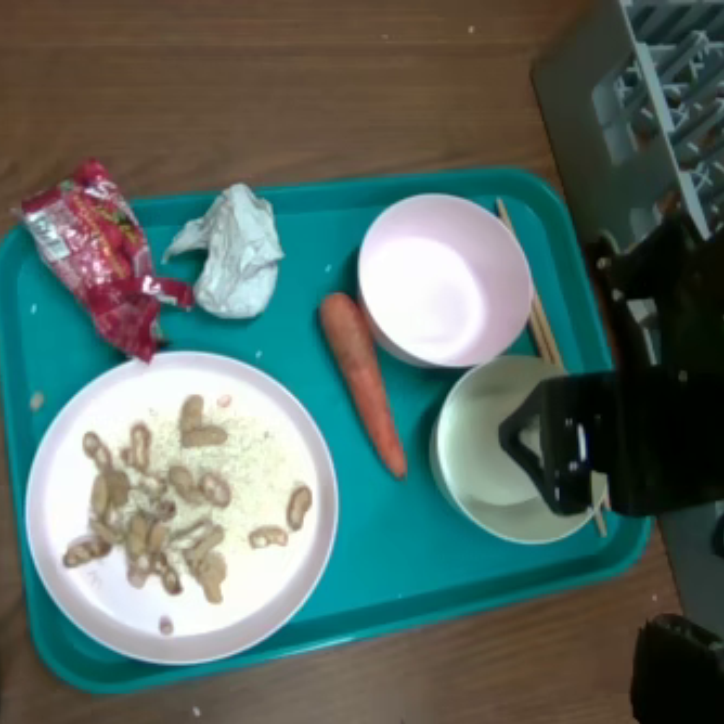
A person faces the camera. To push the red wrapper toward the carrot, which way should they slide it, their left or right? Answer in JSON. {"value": "left"}
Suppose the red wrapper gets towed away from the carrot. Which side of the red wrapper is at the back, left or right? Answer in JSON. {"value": "right"}
